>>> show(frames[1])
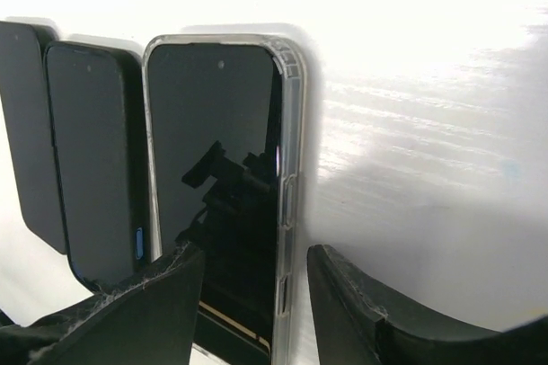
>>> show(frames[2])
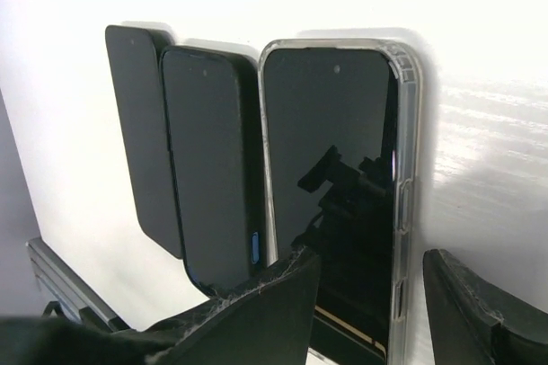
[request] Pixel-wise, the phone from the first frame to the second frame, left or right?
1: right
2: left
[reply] 1: right
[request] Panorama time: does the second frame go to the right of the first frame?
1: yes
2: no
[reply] 2: no
